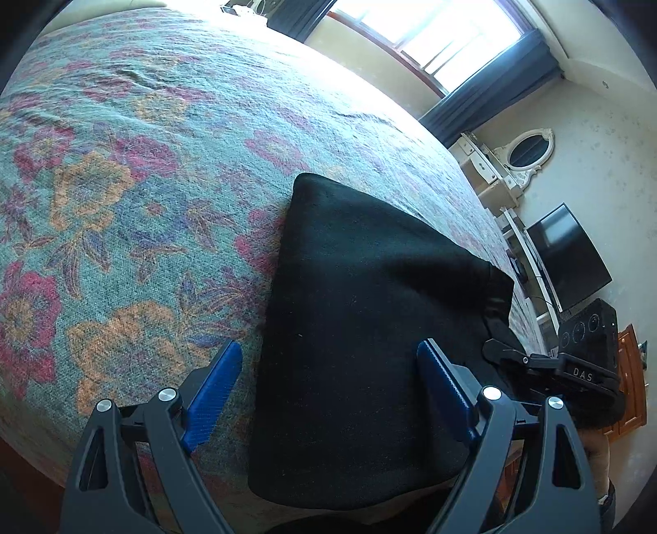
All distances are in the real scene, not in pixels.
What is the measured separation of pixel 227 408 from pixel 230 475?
3.7 cm

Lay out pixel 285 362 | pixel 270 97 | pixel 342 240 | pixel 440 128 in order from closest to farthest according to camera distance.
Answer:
pixel 285 362, pixel 342 240, pixel 270 97, pixel 440 128

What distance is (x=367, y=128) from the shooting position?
20.26 inches

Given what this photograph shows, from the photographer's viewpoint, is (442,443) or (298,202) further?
(298,202)

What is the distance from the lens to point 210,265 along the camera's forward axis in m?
0.142

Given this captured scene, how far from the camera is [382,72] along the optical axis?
223.8 cm

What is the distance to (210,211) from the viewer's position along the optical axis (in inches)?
6.29

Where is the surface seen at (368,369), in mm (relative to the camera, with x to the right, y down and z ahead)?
(19, 47, 117)

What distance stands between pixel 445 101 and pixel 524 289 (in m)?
2.354

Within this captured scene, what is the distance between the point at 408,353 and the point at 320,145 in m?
0.301

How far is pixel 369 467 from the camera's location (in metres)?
0.090

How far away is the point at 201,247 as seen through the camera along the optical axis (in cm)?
14.4

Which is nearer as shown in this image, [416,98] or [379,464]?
[379,464]

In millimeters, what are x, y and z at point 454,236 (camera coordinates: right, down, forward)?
(267, -80, 485)

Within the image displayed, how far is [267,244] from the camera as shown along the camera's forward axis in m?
0.178

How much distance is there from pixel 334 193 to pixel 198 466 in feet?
0.679

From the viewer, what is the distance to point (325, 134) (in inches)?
13.75

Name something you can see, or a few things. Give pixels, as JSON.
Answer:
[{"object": "black pants", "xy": [369, 321]}]
